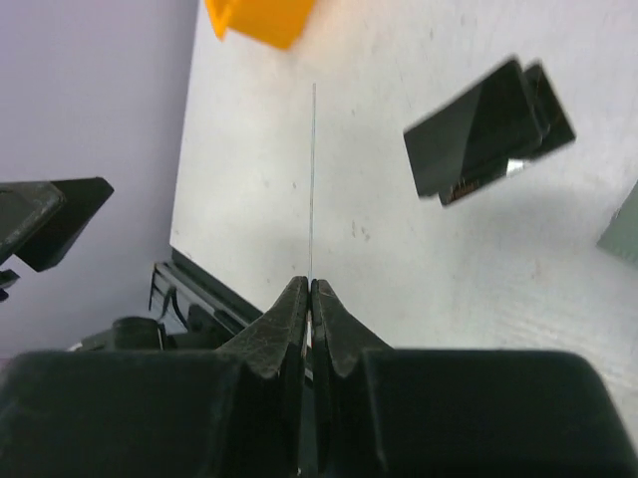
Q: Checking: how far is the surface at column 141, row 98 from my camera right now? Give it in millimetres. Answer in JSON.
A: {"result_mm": 646}
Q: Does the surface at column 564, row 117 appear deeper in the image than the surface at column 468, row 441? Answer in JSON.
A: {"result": true}
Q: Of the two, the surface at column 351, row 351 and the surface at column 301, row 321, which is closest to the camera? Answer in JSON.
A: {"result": "surface at column 351, row 351"}
